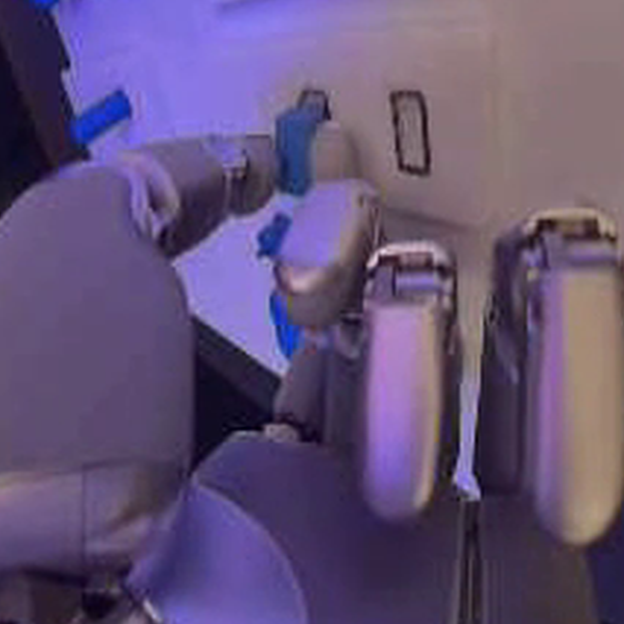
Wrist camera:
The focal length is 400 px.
> Can you tell how far the spot at pixel column 276, row 95 is from the camera?
1. 0.05 metres
2. 0.08 metres
3. 0.15 metres
3. 0.15 metres
> Do you think the spot at pixel column 57, row 139 or the spot at pixel column 461, row 180 is closer to the camera?
1. the spot at pixel column 461, row 180
2. the spot at pixel column 57, row 139
1. the spot at pixel column 461, row 180
> Does the spot at pixel column 487, row 27 appear deeper in the image than the spot at pixel column 112, row 115?
1. Yes
2. No
2. No
> Range to the spot at pixel column 481, row 48?
1. 0.04 metres
2. 0.21 metres
3. 0.02 metres
4. 0.10 metres
4. 0.10 metres
> Tell me the distance from the viewpoint to the spot at pixel column 350, row 118.
1. 0.13 metres
2. 0.20 metres
3. 0.09 metres
1. 0.13 metres
> Measure the straight-line distance from the spot at pixel column 487, row 27 to the spot at pixel column 57, row 139.
1. 0.51 metres
2. 0.30 metres
1. 0.51 metres
> Measure the spot at pixel column 276, row 95 to the spot at pixel column 350, row 118, straight line. Round it.
0.04 metres
